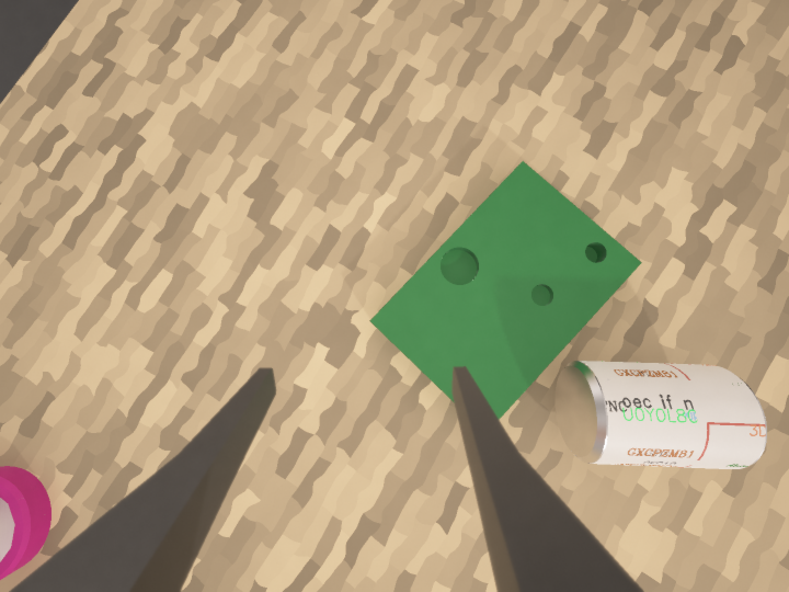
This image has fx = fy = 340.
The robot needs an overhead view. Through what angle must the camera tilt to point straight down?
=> roughly 6°
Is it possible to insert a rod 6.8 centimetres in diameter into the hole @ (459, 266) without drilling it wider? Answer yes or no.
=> no
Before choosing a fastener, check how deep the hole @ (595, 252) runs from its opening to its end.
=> roughly 1.5 centimetres
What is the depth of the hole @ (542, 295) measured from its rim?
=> roughly 0.7 centimetres
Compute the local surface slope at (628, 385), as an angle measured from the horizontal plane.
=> roughly 39°
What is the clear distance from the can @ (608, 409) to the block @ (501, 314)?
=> roughly 1.0 centimetres
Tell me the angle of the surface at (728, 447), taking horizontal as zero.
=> roughly 23°
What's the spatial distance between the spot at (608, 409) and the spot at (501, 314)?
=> roughly 9.9 centimetres
